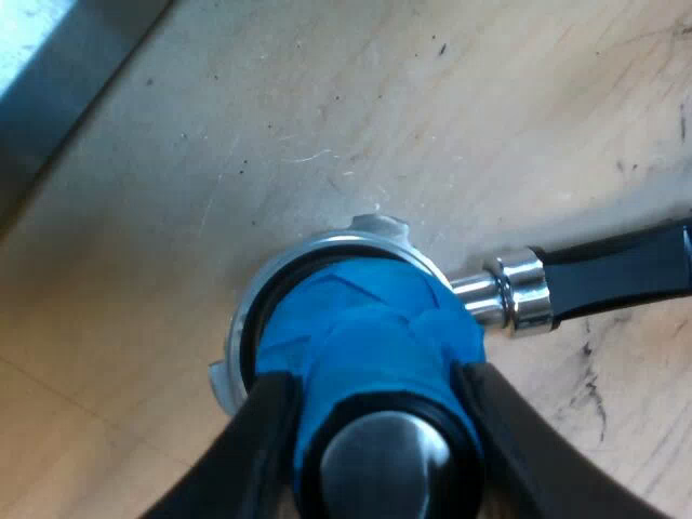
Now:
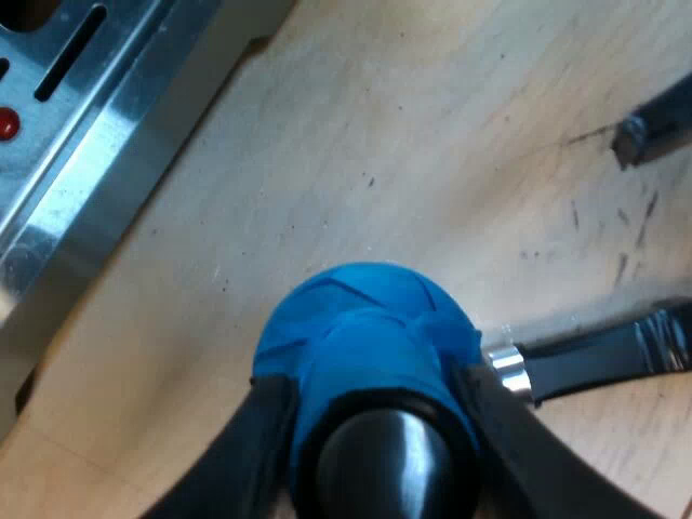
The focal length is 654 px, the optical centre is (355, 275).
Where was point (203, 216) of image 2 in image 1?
[218, 69]
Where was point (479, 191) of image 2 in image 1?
[574, 79]
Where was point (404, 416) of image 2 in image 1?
moved
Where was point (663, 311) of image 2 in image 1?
out of view
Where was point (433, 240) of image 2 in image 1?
[512, 135]
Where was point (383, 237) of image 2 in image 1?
[451, 124]
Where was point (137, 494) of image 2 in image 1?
[111, 432]
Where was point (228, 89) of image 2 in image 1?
out of view
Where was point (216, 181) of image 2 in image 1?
[239, 21]
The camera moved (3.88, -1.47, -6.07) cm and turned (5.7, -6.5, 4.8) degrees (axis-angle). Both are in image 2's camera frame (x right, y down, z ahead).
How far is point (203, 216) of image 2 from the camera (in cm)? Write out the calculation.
Same point in image 1: (218, 69)
Lens distortion: small
With the camera's turn undone = (218, 69) rotated by (-5.7, 6.5, -4.8) degrees = (283, 150)
Parallax in x = 283 - 203 = 80 px
Pixels from centre = 283 - 355 = -72 px
Depth = (focal length · move right - pixels from centre · move ahead) / parallax = (654 · 3.88 - (-72) · (-6.07)) / 80 = (2537.52 - 437.04) / 80 = 2100.48 / 80 = 26.3 cm
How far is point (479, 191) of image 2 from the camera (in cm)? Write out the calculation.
Same point in image 1: (574, 79)
Lens distortion: small
With the camera's turn undone = (574, 79) rotated by (-5.7, 6.5, -4.8) degrees = (638, 120)
Parallax in x = 638 - 479 = 159 px
Pixels from centre = 638 - 355 = 283 px
Depth = (focal length · move right - pixels from centre · move ahead) / parallax = (654 · 3.88 - 283 · (-6.07)) / 159 = (2537.52 - (-1717.81)) / 159 = 4255.33 / 159 = 26.8 cm
